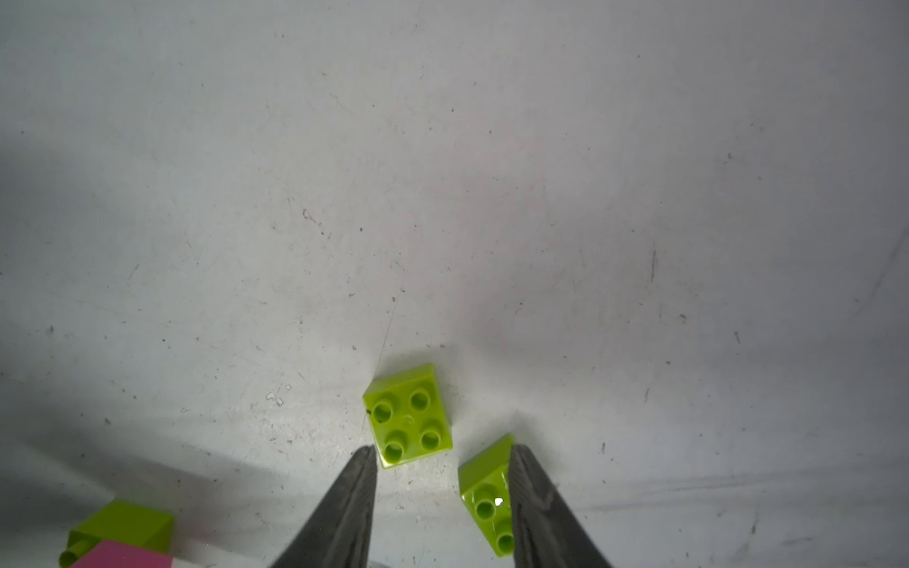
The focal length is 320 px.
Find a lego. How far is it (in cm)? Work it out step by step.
Location: (405, 409)
Edge pixels: (370, 426), (443, 406)
Span in the image = √((443 - 370)² + (426 - 406)²) = 76 px
Actual span ≈ 3.1 cm
Depth = focal length · actual span / span in the image = 320 · 3.1 / 76 = 13.1 cm
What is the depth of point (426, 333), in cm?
15.4
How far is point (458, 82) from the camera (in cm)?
15.1
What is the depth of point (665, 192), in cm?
15.4
